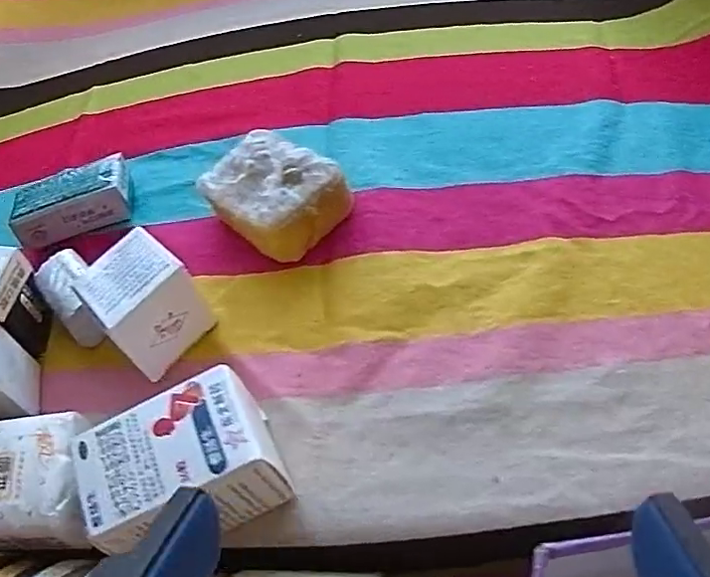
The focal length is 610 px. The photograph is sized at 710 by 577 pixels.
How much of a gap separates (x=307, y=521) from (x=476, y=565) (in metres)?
0.062

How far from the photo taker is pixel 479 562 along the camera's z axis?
19.7 centimetres

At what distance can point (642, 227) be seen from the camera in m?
0.262

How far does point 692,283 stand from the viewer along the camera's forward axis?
239 millimetres

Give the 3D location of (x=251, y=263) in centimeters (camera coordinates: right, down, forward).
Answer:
(-4.9, -1.2, 28.5)

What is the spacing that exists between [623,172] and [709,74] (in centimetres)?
12.6

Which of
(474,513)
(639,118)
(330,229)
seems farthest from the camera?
(639,118)

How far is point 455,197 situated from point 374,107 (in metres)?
0.092

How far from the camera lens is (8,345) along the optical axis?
0.801 ft

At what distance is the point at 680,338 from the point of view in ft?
0.732

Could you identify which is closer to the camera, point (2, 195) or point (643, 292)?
point (643, 292)

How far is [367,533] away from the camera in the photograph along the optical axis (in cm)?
20.0

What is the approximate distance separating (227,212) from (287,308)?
0.055 metres

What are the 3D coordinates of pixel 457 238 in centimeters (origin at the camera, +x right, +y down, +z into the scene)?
(4.6, -2.3, 27.4)

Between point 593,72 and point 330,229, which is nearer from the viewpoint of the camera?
point 330,229

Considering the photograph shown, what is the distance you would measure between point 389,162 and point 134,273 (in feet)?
0.467

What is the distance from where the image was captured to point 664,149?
29.2cm

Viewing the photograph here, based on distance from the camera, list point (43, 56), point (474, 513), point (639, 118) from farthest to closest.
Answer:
point (43, 56)
point (639, 118)
point (474, 513)

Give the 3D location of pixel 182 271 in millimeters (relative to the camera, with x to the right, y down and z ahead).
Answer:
(-69, -7, 237)

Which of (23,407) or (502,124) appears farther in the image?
(502,124)

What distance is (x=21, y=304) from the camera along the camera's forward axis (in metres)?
0.261

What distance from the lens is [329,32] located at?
41.9cm

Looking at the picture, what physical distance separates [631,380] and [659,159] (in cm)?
13.8
